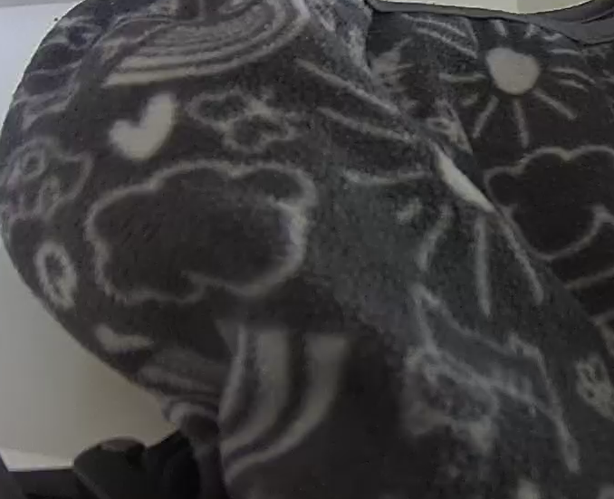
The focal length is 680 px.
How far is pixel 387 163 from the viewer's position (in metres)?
0.111

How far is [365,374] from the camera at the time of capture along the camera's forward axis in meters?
0.091

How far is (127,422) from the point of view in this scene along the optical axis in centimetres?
16.3

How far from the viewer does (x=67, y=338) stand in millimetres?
178

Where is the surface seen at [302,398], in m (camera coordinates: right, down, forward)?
(-0.001, 0.020, 0.092)

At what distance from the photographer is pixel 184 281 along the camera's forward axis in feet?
0.336

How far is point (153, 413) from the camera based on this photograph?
0.164m

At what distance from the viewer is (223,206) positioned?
0.102 meters

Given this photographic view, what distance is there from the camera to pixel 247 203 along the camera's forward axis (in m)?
0.102

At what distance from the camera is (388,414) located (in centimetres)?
8.9
